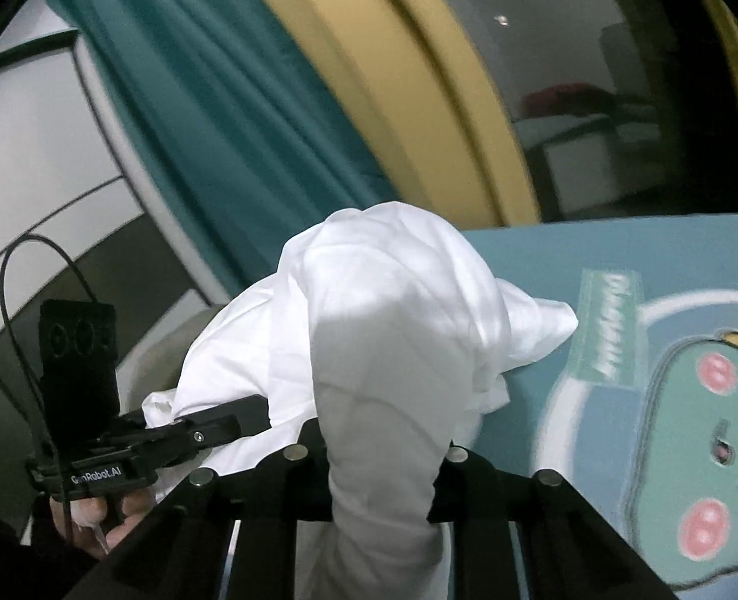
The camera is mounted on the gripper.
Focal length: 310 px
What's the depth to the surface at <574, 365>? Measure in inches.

It's roughly 7.9 in from the lens.

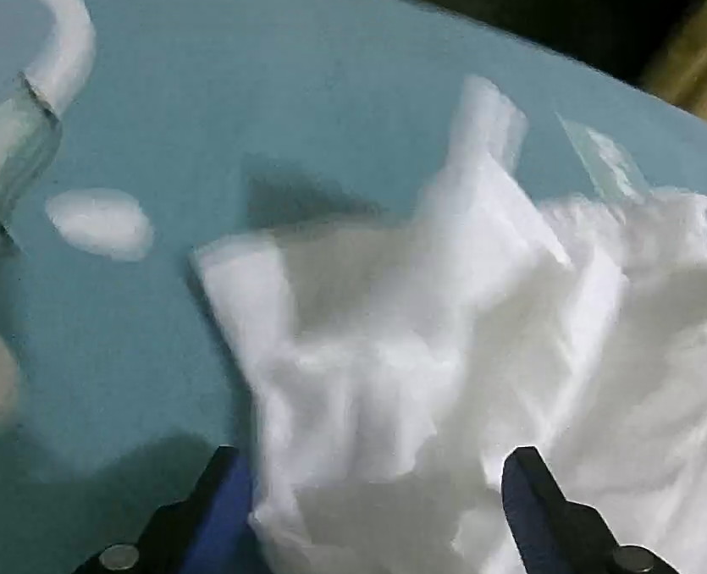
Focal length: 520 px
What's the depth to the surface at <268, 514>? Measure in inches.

It's roughly 4.9 in from the lens.

